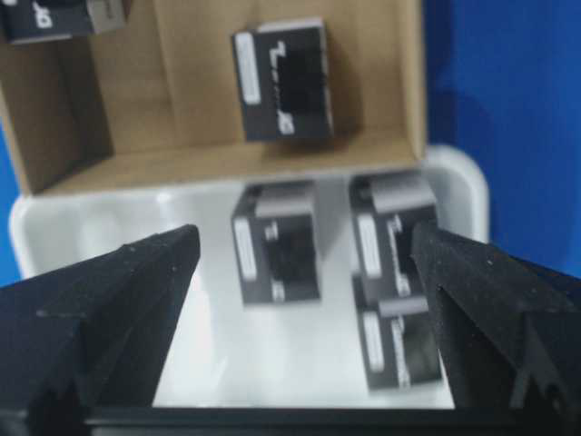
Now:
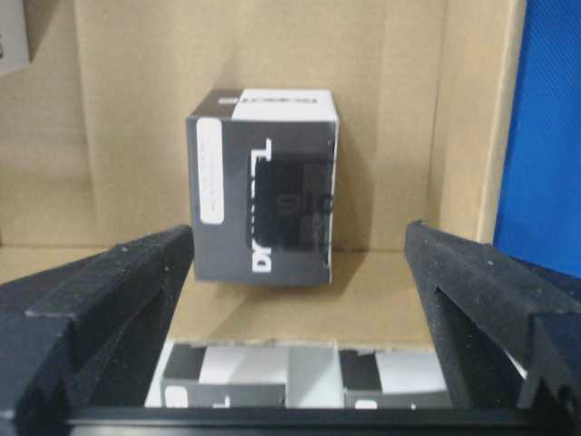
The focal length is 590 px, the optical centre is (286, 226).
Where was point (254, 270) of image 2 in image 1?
[283, 132]
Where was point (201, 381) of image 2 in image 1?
[257, 215]
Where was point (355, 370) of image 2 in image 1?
[358, 203]
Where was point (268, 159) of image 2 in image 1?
[282, 55]
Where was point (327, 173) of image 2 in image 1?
[320, 59]
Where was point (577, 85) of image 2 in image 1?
out of view
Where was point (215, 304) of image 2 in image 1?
[260, 163]
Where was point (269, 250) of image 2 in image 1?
[290, 117]
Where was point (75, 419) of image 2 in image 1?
on the gripper
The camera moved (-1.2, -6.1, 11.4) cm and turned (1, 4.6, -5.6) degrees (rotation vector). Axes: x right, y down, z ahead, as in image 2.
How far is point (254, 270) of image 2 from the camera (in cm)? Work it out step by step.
In image 1: (283, 132)
Lens distortion: small
With the camera's turn undone = (283, 132) rotated by (-1, -4.6, 5.6) degrees = (244, 140)
Shift in y = 140 - 270 = -130 px
Pixels from centre = 140 - 226 = -86 px
Depth = (focal length * move down - pixels from centre * move ahead) / shift = (590 * (-6.1) - (-86) * 11.4) / (-130) = (-3599 - (-980.4)) / (-130) = -2618.6 / (-130) = 20.1 cm
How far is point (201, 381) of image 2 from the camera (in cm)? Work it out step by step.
In image 1: (257, 215)
Lens distortion: small
With the camera's turn undone = (257, 215) rotated by (-1, -4.6, 5.6) degrees = (210, 220)
Shift in y = 220 - 381 = -161 px
Pixels from centre = 220 - 226 = -6 px
Depth = (focal length * move down - pixels from centre * move ahead) / shift = (590 * (-6.1) - (-6) * 11.4) / (-161) = (-3599 - (-68.4)) / (-161) = -3530.6 / (-161) = 21.9 cm
